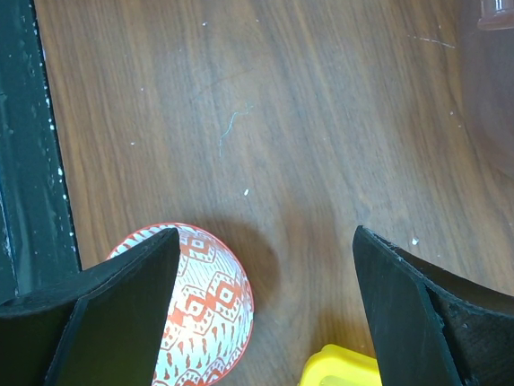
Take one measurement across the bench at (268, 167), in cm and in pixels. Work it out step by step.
Real size ≈ 34.1 cm
Endpoints: (70, 203), (465, 132)
Apparent size = sqrt((465 - 70)^2 + (203 - 132)^2) = 401 px
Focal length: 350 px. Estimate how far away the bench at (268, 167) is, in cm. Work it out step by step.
Depth = focal length * real size / apparent size = 350 * 34.1 / 401 = 29.8 cm
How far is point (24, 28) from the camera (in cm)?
32.6
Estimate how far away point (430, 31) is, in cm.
28.0
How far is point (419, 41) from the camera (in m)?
0.281
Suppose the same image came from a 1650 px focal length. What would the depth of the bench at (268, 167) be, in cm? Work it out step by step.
Depth = focal length * real size / apparent size = 1650 * 34.1 / 401 = 140.3 cm
